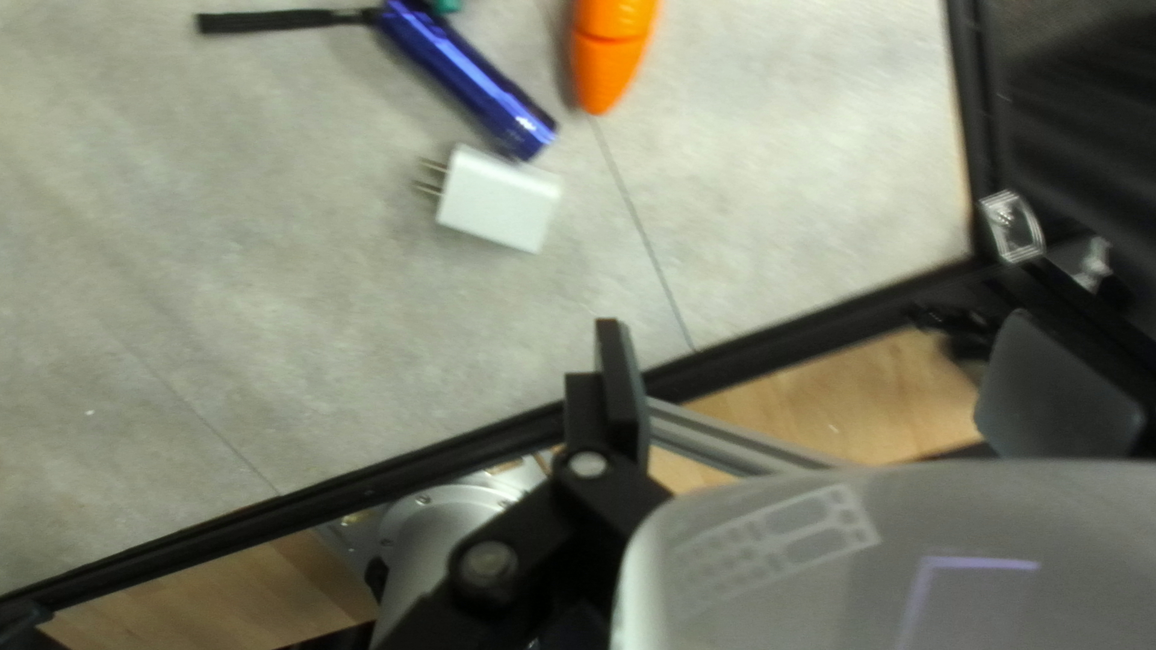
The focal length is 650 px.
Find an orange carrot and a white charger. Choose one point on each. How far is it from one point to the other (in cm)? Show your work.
Orange carrot: pixel (613, 55), depth ≈ 27.0 cm
White charger: pixel (497, 198), depth ≈ 31.0 cm
Difference across the image ≈ 7.4 cm
Depth difference = 31.0 - 27.0 = 4.0 cm
Straight-line distance = sqrt(difference across the image^2 + depth difference^2) = sqrt(7.4^2 + 4.0^2) = 8.4 cm
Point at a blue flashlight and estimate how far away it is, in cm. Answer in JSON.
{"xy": [457, 66], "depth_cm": 28.1}
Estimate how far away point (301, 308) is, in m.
0.369
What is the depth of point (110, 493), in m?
0.446
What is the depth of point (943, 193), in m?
0.339
